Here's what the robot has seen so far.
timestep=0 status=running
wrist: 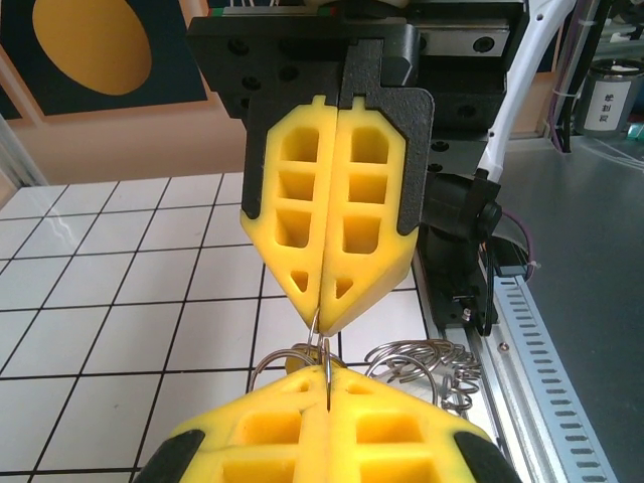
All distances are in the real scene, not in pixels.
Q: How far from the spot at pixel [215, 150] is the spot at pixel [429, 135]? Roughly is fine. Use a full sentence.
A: The real-world distance between the spot at pixel [429, 135] and the spot at pixel [215, 150] is approximately 71 centimeters.
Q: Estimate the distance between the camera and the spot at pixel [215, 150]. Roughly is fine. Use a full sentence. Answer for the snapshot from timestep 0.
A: The image puts the spot at pixel [215, 150] at a depth of 77 centimeters.
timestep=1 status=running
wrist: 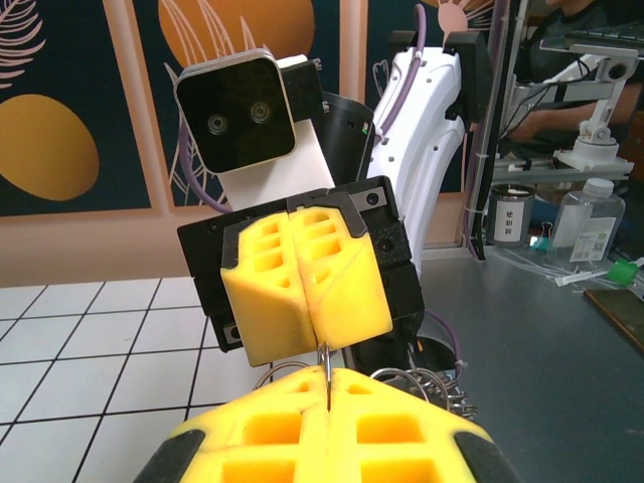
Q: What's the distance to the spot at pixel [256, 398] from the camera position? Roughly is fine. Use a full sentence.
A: In camera coordinates, the spot at pixel [256, 398] has a depth of 8 centimeters.
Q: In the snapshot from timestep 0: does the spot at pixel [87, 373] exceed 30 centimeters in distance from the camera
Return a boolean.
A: true
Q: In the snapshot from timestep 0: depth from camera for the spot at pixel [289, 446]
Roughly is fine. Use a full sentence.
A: The depth of the spot at pixel [289, 446] is 6 centimeters.
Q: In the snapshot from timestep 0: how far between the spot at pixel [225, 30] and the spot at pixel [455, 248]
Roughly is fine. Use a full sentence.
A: As the crow flies, the spot at pixel [225, 30] to the spot at pixel [455, 248] is 39 centimeters.
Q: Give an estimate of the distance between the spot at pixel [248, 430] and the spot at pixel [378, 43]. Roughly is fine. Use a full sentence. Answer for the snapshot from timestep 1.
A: From the spot at pixel [248, 430] to the spot at pixel [378, 43] it is 68 centimeters.
